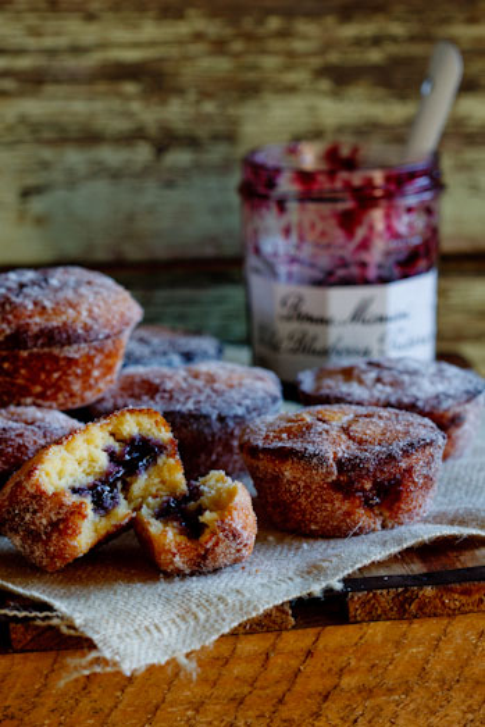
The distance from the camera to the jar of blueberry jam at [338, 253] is 0.590 m.
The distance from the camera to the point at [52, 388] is 0.522 m.
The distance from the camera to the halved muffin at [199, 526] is 0.450 m.
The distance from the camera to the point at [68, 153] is 0.666 m.
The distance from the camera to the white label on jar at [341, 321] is 0.591 m.
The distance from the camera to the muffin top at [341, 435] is 0.478 m.
